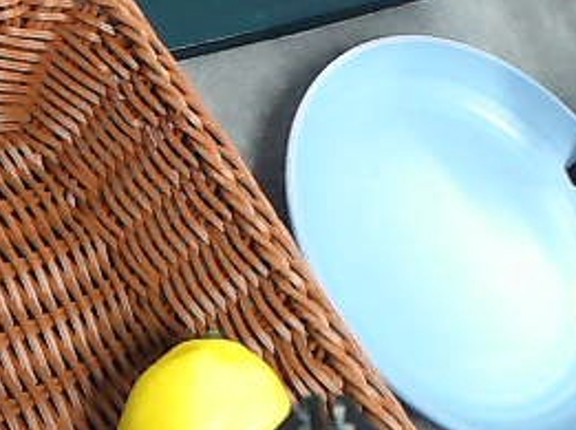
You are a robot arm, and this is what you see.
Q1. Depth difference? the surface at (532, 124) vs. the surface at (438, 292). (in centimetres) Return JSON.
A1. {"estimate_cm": 7.0}

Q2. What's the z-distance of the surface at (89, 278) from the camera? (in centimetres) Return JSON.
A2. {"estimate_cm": 35.3}

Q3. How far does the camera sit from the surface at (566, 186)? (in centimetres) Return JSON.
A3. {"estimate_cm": 50.5}

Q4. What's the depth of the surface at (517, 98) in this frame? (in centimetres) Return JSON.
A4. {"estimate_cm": 50.5}

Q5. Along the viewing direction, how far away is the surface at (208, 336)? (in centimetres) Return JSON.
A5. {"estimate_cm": 34.4}

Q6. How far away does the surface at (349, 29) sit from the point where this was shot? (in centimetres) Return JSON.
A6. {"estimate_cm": 49.2}

